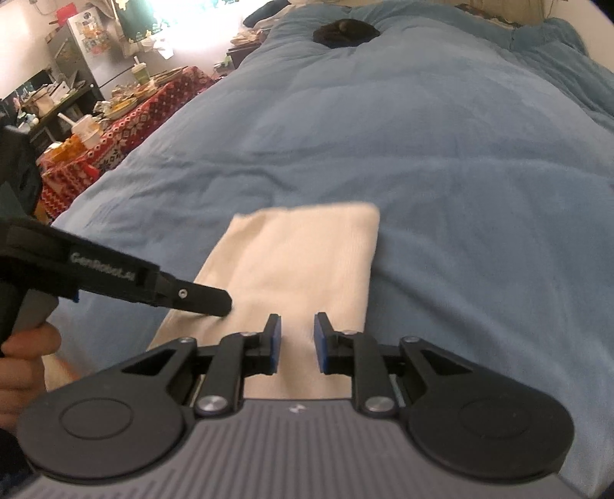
> From this vantage point, how far off is the spot at 215,302?
177mm
> Which is the closer of the two, the spot at 359,229 or the spot at 422,118?
the spot at 359,229
> Say the depth of the spot at 121,87.
1397mm
> Is the spot at 232,312 located more distant from the camera compared to the spot at 177,186? (yes/no)
no
> Tell me how far into the scene the spot at 519,183 sits, measured from the camera.
233mm
> Taking depth into account, what's the distance between the spot at 215,302 and the spot at 422,118?
369mm
